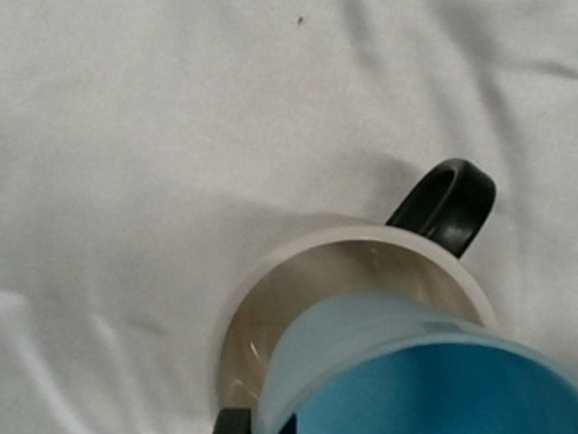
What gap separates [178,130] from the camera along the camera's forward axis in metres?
0.292

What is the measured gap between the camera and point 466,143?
11.60 inches

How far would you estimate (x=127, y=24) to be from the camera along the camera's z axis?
288mm

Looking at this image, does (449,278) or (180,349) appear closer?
(449,278)

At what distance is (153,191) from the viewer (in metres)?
0.294

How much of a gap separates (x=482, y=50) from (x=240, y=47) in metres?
0.103

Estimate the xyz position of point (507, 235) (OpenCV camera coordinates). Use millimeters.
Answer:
(95, 8, 299)

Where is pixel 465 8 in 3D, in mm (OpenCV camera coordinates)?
(75, -89, 290)

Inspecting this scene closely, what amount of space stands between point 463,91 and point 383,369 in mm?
134

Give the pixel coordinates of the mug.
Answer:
[340, 281]

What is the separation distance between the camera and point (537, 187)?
0.974 feet

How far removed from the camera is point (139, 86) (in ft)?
0.952

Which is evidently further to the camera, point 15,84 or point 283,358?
point 15,84

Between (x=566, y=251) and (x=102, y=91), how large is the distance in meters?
0.211

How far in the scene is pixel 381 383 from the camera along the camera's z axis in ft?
0.713

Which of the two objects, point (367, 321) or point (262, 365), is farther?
point (262, 365)

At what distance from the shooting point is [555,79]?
0.293m

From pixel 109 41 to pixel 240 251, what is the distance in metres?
0.104
